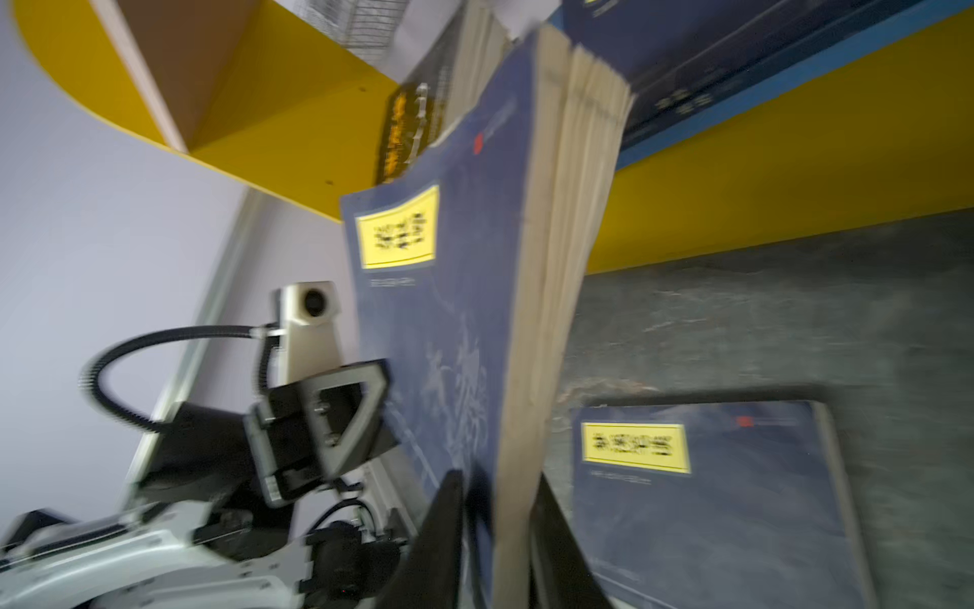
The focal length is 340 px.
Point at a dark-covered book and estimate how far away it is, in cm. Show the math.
Pixel: (715, 518)
Opposite edges: (573, 504), (851, 504)
Apparent size = 851 - 573 = 278 px
Physical size ~ 18.9 cm
Distance from the camera = focal length * physical size / apparent size = 340 * 18.9 / 278 = 23.1 cm
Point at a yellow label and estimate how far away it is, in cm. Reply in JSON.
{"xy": [637, 445], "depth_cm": 27.7}
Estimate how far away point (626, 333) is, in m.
0.329
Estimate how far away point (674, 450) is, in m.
0.252
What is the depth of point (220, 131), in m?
0.353
